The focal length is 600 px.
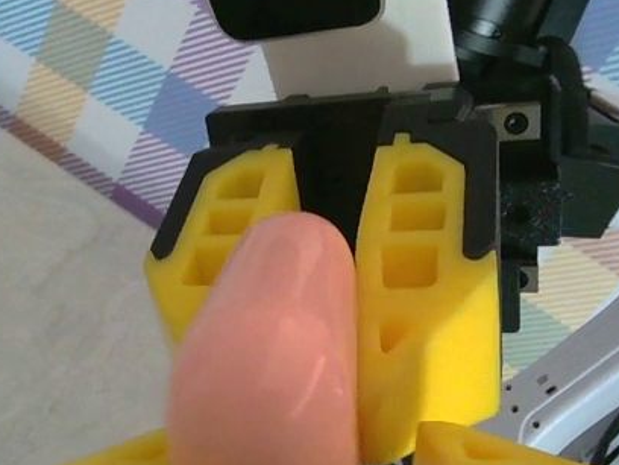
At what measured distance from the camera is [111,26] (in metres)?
0.763

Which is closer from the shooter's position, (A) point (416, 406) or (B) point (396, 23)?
(A) point (416, 406)

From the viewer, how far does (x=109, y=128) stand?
80.8 cm

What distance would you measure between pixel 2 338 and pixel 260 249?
489 mm

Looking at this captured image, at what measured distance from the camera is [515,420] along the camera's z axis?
0.431 m

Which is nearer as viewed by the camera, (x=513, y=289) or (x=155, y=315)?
(x=513, y=289)

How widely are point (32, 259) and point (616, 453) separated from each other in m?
0.653

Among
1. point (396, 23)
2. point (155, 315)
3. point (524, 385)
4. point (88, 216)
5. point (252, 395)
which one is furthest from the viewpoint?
point (88, 216)

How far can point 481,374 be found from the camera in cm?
10.5

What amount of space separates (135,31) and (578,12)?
65.0cm

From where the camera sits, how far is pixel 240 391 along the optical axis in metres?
0.061

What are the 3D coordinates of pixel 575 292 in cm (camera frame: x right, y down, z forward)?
(32.4, 7.3, 72.2)

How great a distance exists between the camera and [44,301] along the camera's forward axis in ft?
1.803

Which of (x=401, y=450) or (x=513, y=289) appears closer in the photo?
(x=401, y=450)

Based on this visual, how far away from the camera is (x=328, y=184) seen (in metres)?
0.157

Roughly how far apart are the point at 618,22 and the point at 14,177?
693 mm

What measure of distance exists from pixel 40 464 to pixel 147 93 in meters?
0.501

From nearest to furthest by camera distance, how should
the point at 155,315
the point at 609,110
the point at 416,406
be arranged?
the point at 416,406 < the point at 609,110 < the point at 155,315

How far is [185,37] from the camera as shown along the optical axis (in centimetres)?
74.5

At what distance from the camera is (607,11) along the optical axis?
2.059 feet

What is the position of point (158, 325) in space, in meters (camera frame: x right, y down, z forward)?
(-0.153, 0.095, 0.605)

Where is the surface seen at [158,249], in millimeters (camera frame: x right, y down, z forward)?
(-31, 4, 124)
